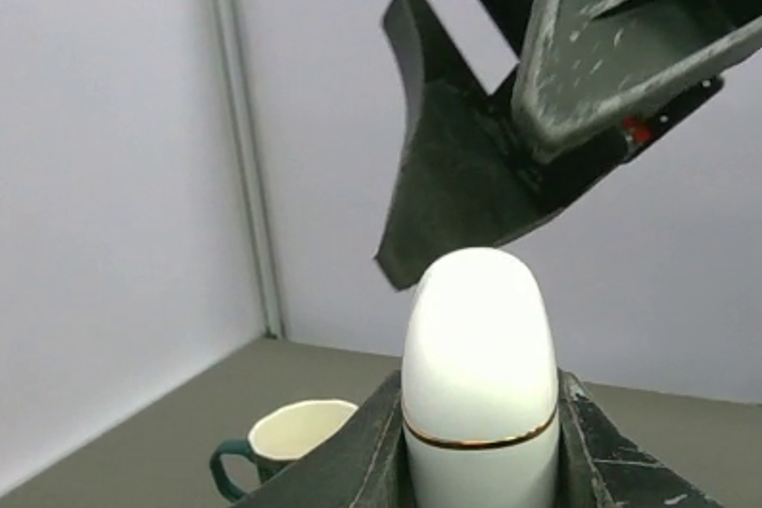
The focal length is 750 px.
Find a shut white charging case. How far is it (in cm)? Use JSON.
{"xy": [480, 409], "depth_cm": 11.0}
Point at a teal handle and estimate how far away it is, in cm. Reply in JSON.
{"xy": [219, 468], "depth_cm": 56.6}
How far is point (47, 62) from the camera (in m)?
0.717
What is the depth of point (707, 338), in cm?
81.9
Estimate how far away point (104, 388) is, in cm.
81.1
